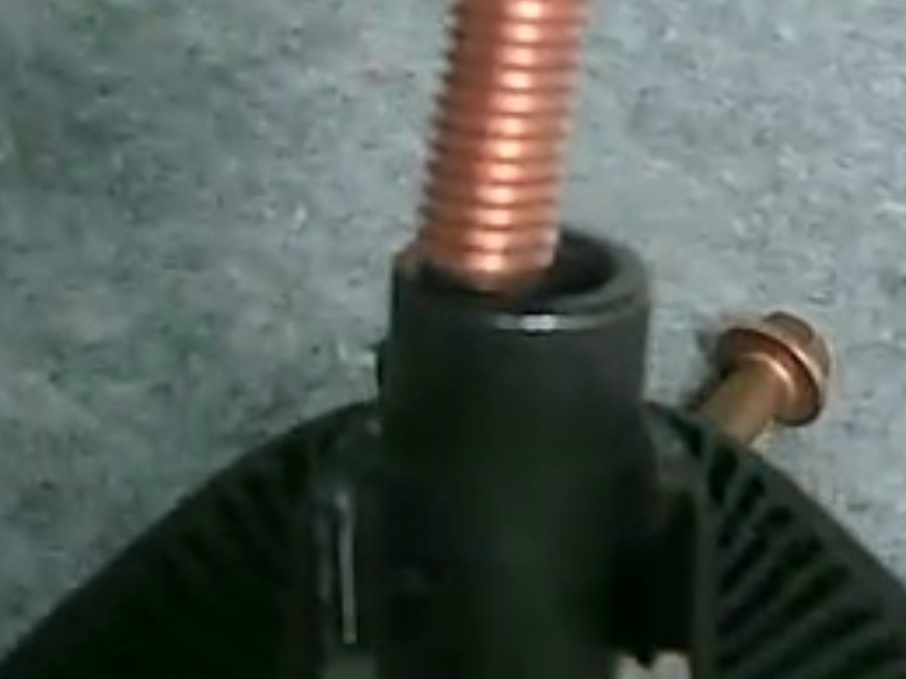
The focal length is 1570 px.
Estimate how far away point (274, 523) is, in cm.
10.5
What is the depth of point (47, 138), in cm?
27.0
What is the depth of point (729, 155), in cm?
31.0
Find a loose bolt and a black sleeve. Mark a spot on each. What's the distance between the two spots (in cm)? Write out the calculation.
Loose bolt: pixel (760, 365), depth ≈ 25.7 cm
Black sleeve: pixel (512, 344), depth ≈ 10.5 cm
Difference across the image ≈ 4.0 cm
Depth difference = 25.7 - 10.5 = 15.2 cm
Straight-line distance = √(difference across the image² + depth difference²) = √(4.0² + 15.2²) = 15.7 cm
